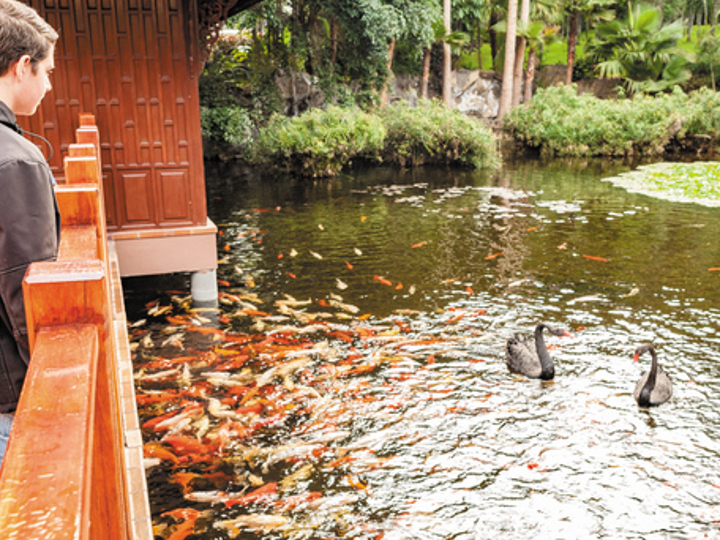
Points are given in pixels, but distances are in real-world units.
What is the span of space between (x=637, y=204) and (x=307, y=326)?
9976mm

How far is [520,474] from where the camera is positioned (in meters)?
5.47

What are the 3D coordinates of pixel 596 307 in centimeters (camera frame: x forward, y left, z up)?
(931, -283, -45)

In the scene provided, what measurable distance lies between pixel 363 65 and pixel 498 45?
17.7 meters

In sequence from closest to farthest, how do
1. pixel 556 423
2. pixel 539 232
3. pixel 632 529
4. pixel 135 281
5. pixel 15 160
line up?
pixel 15 160 < pixel 632 529 < pixel 556 423 < pixel 135 281 < pixel 539 232

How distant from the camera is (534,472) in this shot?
5.49 meters

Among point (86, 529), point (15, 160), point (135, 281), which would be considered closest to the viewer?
point (86, 529)

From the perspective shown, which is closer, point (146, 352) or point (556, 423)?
point (556, 423)

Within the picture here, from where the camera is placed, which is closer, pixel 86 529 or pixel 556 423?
pixel 86 529

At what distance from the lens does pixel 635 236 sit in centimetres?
1307

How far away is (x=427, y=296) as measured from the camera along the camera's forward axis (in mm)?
9802

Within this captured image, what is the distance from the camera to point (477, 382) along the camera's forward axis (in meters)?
7.08

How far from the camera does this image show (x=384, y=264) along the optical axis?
1140 centimetres

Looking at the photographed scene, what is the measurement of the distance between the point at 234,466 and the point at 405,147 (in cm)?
1795

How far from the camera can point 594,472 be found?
548 centimetres

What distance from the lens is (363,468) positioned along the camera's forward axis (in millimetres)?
5584

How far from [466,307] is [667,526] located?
474 cm

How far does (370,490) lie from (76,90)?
5.67 m

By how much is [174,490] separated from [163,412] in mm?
1229

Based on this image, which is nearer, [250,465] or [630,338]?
[250,465]

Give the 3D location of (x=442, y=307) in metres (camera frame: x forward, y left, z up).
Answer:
(9.38, -1.00, -0.45)

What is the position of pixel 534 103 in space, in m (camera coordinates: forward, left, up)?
(27.45, -6.11, 5.81)

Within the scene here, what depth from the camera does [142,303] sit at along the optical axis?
31.7 feet
